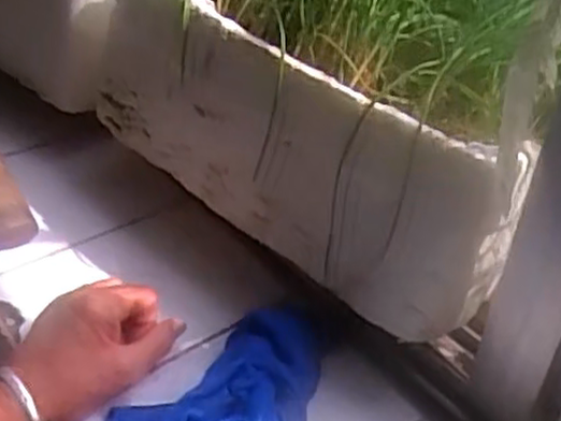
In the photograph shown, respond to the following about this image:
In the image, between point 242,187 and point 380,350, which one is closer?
point 380,350

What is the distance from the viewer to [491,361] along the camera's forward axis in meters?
0.516

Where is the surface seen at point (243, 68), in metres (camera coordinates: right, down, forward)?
(-0.027, -0.105, 0.577)

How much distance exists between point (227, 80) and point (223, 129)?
42 mm

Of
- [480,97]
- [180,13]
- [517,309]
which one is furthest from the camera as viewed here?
[180,13]

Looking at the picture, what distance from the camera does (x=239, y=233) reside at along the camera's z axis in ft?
2.046

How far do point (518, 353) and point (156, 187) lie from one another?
1.077 ft

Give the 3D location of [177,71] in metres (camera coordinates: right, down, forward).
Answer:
(-0.081, -0.111, 0.633)

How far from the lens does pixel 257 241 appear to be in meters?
0.618

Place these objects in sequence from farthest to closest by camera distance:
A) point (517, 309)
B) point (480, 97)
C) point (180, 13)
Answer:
point (180, 13), point (480, 97), point (517, 309)

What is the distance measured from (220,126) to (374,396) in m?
0.235

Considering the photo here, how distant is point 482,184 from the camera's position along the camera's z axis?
485 mm

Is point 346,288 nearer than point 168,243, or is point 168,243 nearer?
point 346,288

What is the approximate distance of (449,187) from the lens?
0.496 m

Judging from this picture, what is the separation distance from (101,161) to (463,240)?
1.151ft

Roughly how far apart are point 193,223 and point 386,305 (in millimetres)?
177

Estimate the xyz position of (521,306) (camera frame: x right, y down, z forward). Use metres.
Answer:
(0.153, 0.061, 0.491)

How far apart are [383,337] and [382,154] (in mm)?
130

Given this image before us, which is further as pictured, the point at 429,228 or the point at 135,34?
the point at 135,34

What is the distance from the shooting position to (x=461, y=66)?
528mm

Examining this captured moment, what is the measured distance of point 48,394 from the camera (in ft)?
1.732

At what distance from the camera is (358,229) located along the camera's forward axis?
56.7 cm

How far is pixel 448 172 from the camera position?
493mm
